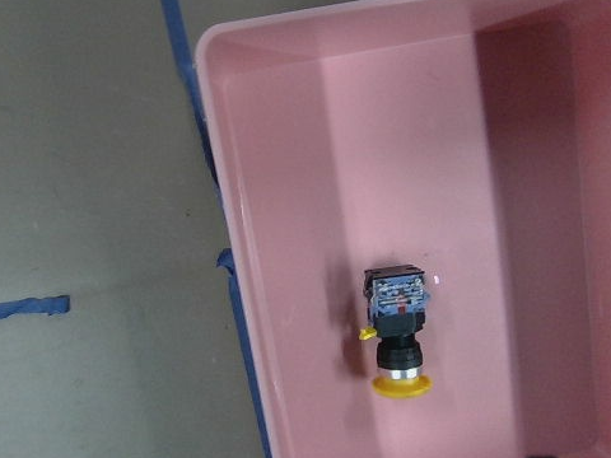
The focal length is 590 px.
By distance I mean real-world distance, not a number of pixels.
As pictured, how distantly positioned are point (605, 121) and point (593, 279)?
10.5cm

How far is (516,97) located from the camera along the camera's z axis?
1.235 ft

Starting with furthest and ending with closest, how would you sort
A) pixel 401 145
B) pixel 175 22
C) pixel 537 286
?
pixel 537 286 > pixel 401 145 > pixel 175 22

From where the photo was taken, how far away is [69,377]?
0.369 metres

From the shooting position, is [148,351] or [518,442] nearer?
[148,351]

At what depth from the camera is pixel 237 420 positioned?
38.4 cm

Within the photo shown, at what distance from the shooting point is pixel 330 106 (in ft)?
1.187

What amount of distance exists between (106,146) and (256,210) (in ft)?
0.318

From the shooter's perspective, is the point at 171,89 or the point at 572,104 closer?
the point at 171,89

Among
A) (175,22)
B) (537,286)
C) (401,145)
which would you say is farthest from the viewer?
(537,286)

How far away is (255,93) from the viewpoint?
0.355 metres

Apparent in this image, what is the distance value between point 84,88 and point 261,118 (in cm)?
10.5

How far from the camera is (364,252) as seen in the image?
37.7 centimetres

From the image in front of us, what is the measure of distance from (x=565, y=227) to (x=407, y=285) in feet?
0.396

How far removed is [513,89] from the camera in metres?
0.376

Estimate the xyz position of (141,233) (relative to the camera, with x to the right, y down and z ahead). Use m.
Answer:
(-0.100, 0.003, 0.362)

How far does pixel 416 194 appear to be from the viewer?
0.376 m

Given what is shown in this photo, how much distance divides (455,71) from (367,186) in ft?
0.288

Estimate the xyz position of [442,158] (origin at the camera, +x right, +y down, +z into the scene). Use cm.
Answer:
(8.6, -4.4, 37.6)

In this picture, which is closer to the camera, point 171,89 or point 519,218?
point 171,89

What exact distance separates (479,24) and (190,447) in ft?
1.045

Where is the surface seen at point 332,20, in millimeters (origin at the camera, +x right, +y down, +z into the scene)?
(13, -96, 279)

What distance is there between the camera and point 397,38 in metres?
0.346
